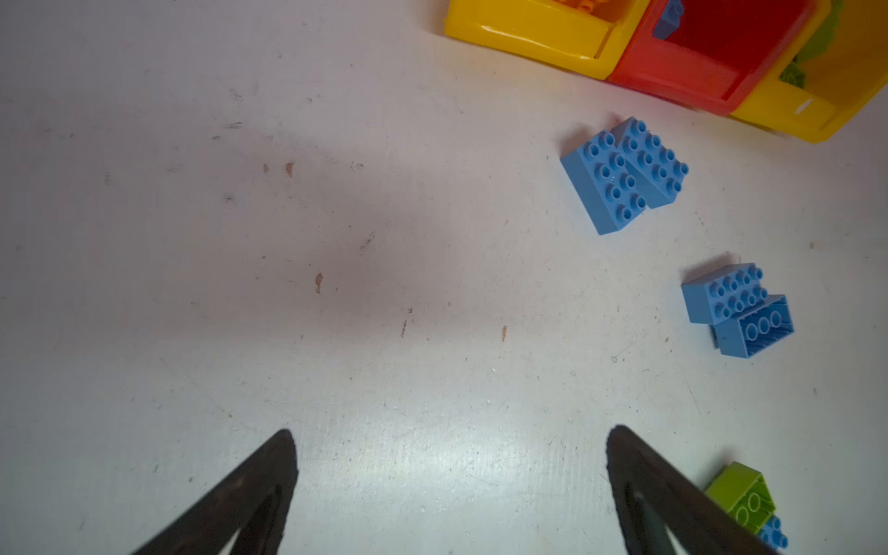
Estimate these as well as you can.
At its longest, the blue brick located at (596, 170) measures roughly 6.0 cm.
